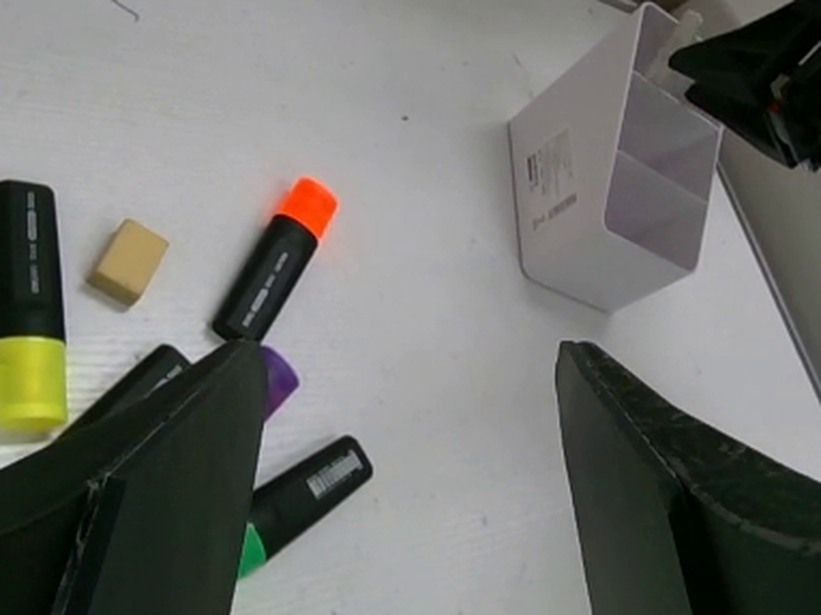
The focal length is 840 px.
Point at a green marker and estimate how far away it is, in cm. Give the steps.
Location: (314, 487)
Endpoints: (275, 481), (311, 526)
Span in pixels = √((311 - 275)² + (526 - 481)²) = 58 px
Actual span ≈ 2.5 cm
Distance = focal length × actual span / span in pixels = 840 × 2.5 / 58 = 36.2 cm
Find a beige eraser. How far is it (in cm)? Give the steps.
Location: (127, 264)
Endpoints: (107, 250), (152, 275)
Span in pixels = √((152 - 107)² + (275 - 250)²) = 51 px
Actual span ≈ 2.1 cm
Distance = focal length × actual span / span in pixels = 840 × 2.1 / 51 = 34.6 cm
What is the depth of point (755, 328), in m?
0.735
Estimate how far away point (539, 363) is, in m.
0.524
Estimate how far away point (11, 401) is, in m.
0.302
